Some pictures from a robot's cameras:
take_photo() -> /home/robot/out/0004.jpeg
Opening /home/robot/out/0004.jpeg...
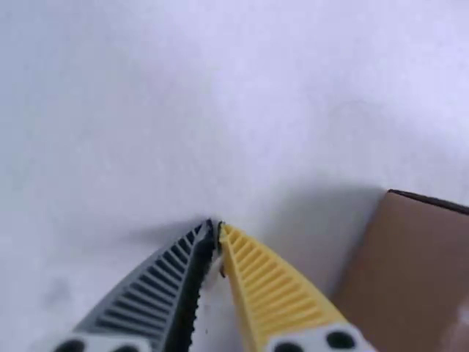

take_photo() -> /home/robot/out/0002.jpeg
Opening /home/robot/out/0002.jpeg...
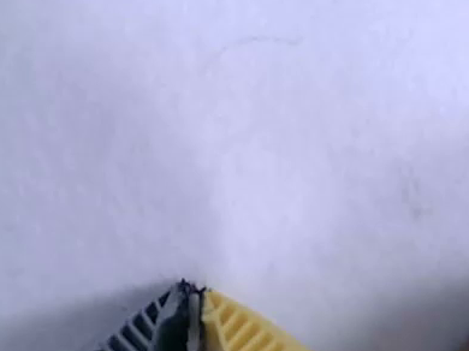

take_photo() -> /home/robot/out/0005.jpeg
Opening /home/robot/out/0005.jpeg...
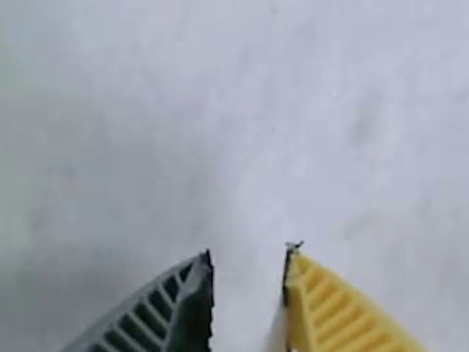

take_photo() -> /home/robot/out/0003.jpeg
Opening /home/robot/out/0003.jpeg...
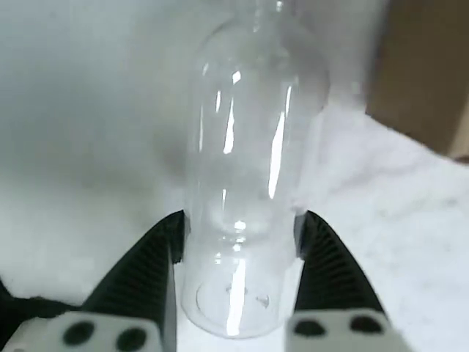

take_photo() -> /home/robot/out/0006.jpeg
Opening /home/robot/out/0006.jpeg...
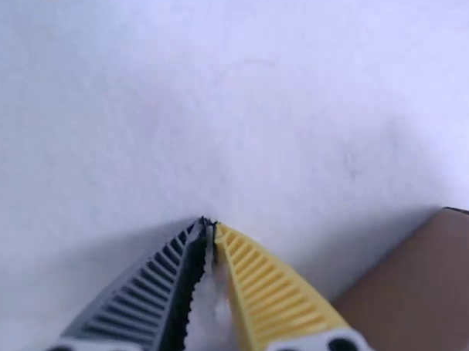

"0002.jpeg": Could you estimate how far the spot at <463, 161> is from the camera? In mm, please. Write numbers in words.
One hundred forty-five millimetres.
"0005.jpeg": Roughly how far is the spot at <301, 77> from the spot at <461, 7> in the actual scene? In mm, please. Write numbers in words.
Fifty-five millimetres.
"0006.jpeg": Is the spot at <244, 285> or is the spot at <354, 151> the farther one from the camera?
The spot at <354, 151>.
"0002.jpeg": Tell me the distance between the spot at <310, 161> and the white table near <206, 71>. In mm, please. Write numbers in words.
Thirty-five millimetres.
